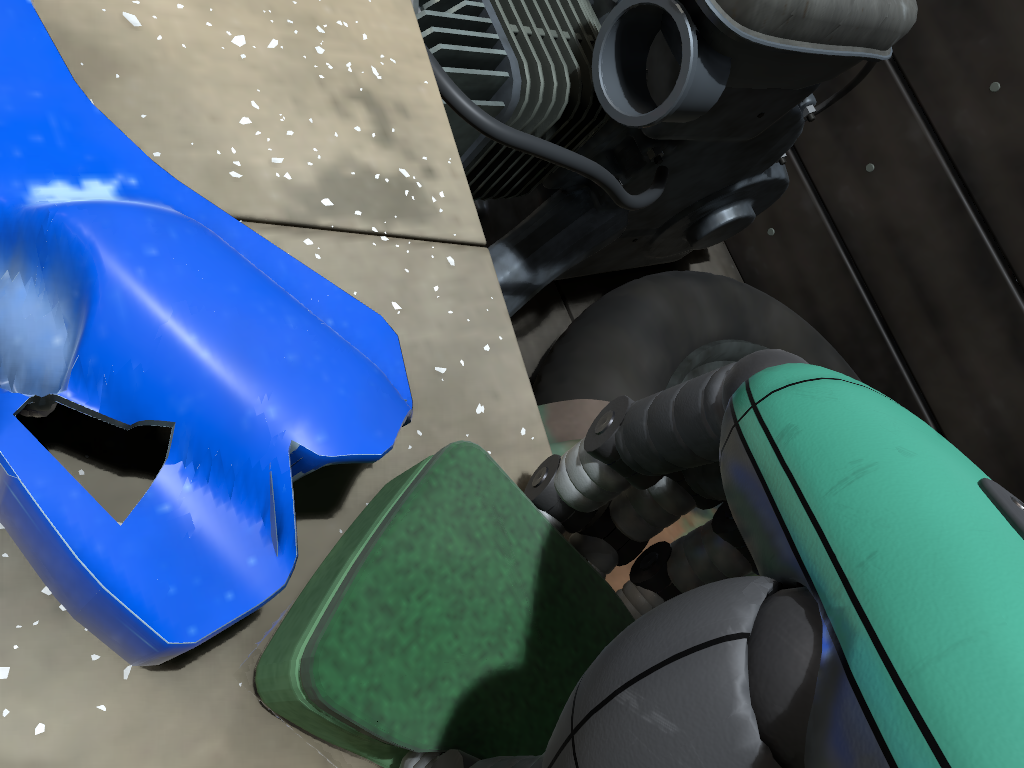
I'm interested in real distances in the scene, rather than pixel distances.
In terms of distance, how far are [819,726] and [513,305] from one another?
0.457m

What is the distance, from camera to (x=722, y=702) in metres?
0.091

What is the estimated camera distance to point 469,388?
0.753 ft

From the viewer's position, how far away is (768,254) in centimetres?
82.5

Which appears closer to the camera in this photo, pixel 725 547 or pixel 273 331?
pixel 273 331

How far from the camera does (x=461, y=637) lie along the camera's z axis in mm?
162

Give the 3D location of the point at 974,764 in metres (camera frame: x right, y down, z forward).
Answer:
(0.039, 0.032, 0.068)

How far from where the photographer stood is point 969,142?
0.670 m

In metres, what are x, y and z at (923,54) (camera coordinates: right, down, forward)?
(0.351, -0.281, 0.683)

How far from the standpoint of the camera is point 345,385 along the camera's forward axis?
0.516ft

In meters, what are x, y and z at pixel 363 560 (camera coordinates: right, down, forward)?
(-0.029, 0.035, 0.157)

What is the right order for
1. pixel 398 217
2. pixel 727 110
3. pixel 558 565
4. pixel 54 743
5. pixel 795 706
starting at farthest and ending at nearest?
pixel 727 110
pixel 398 217
pixel 558 565
pixel 54 743
pixel 795 706

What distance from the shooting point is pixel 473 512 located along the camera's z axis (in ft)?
0.575

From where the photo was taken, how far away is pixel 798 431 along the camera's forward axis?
0.370 ft

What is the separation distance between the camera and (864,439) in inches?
4.19

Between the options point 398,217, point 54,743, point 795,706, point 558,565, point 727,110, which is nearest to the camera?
point 795,706

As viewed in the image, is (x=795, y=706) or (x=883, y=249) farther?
(x=883, y=249)

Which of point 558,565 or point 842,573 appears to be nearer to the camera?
point 842,573

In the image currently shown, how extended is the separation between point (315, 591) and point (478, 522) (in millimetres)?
37

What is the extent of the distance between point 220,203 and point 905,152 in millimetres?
676

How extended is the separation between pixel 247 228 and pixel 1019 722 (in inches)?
6.10

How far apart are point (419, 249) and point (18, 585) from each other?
13.5 centimetres

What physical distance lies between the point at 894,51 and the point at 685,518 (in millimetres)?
467
